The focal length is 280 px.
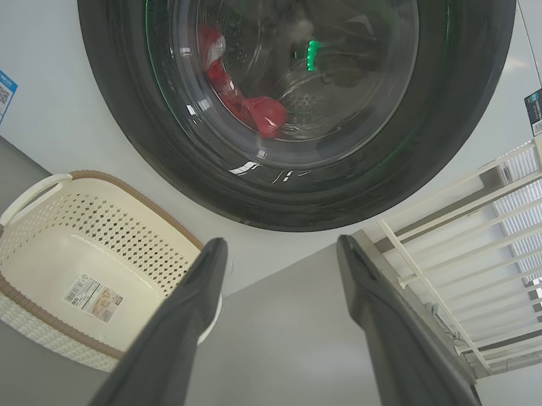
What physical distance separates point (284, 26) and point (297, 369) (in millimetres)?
828

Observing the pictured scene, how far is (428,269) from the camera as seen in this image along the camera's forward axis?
1.776 meters

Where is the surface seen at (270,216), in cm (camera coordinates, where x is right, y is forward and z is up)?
(0.0, 44.6, -2.3)

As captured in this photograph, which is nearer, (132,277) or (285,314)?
(132,277)

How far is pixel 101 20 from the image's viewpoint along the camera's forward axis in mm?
337

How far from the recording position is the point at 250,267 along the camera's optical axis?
1.947 ft

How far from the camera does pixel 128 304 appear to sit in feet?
1.704

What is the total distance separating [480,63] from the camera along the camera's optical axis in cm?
29.2

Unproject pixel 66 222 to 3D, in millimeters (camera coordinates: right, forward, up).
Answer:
(-354, 497, -35)

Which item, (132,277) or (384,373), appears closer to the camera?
(384,373)

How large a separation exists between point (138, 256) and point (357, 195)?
0.432 m

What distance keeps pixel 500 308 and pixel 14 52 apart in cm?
275.0

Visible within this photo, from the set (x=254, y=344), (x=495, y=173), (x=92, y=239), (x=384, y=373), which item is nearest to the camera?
(x=384, y=373)

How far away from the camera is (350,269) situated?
8.3 centimetres

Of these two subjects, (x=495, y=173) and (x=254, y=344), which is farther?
(x=495, y=173)

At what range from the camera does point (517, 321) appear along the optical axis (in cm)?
196.1

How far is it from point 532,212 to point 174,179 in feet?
6.292

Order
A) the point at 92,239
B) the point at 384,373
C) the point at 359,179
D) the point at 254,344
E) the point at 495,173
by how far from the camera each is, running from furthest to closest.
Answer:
the point at 495,173 → the point at 254,344 → the point at 92,239 → the point at 359,179 → the point at 384,373

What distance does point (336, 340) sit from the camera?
1.009 meters

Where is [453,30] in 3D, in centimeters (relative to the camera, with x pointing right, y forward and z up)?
(20.0, 29.1, 19.0)

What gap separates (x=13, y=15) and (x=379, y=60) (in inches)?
19.04

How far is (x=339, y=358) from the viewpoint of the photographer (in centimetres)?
95.6

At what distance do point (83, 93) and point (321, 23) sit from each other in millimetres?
354
